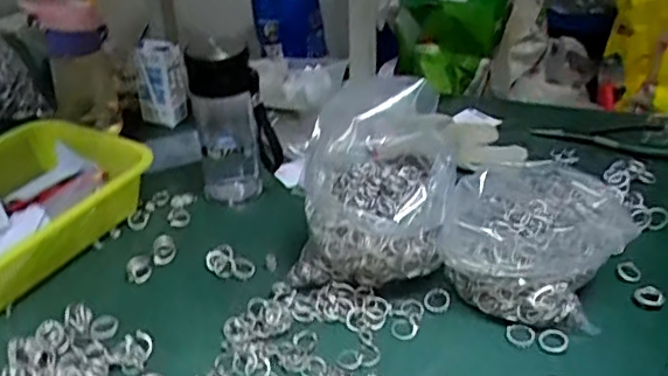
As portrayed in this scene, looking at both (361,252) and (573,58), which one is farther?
(573,58)

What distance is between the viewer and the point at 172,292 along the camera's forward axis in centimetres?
64.2

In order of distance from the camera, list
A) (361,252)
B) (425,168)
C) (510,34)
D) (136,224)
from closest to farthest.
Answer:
(361,252) → (425,168) → (136,224) → (510,34)

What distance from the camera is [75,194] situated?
29.77 inches

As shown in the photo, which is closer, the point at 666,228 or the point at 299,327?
the point at 299,327

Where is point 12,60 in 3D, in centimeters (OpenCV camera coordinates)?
(-46.9, -18.6, 96.7)

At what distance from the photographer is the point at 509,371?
568 mm

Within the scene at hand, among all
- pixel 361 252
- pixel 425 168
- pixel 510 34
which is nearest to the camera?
pixel 361 252

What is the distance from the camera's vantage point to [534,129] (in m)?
0.893

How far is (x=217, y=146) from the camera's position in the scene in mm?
755

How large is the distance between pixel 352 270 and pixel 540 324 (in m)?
0.170

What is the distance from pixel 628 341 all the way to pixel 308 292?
0.287m

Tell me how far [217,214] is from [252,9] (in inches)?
66.82

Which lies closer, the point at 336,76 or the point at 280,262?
the point at 280,262

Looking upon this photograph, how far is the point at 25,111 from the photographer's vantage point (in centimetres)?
94.0

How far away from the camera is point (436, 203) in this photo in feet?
2.019

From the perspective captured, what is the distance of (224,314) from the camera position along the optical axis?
61.6 centimetres

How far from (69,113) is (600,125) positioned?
2.320 ft

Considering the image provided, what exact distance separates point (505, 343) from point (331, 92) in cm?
47.3

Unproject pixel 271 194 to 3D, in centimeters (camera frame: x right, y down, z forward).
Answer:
(-7.4, 0.8, 79.0)

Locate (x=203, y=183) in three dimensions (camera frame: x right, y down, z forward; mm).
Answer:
(-152, -5, 775)

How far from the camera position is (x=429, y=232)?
611 millimetres

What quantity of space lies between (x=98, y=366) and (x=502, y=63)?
1.436m
